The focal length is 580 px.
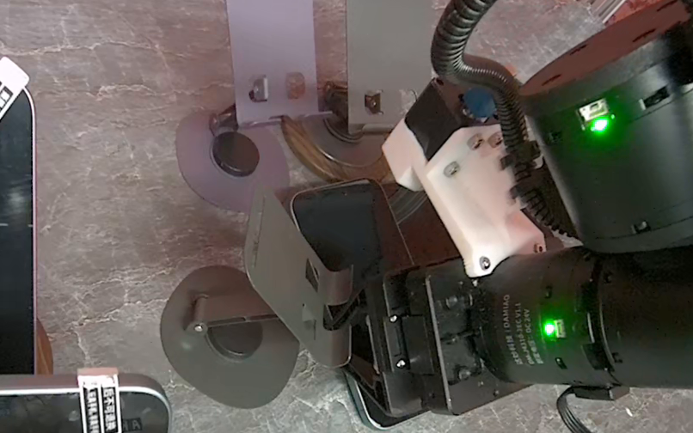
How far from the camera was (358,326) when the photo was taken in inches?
13.04

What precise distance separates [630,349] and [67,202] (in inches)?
11.27

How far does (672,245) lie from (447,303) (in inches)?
3.41

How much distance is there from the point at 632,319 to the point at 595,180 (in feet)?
0.174

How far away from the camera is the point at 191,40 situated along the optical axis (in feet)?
1.495

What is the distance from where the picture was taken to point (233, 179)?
0.398 m

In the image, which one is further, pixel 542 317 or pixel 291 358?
pixel 291 358

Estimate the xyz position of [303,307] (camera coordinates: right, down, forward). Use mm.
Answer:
(-23, 45, 300)

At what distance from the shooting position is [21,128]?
0.632 feet

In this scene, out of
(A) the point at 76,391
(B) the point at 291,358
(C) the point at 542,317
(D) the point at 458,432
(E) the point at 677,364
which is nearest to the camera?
(A) the point at 76,391

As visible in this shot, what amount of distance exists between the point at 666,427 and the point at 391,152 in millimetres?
307

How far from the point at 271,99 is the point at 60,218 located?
141mm

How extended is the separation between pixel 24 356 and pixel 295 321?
0.132m

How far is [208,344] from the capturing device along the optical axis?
320mm

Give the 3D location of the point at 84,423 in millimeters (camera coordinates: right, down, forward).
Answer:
(-69, 51, 139)

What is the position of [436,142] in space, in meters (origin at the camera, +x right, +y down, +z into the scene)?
(0.040, -0.031, 0.311)

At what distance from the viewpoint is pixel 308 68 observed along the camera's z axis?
1.237 ft

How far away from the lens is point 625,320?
9.45 inches

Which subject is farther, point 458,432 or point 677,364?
point 458,432

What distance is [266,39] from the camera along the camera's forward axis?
0.356 meters

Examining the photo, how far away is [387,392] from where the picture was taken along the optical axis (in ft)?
0.938

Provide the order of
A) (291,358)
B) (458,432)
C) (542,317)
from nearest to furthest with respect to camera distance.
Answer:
(542,317)
(291,358)
(458,432)

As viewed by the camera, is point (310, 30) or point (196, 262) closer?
point (196, 262)
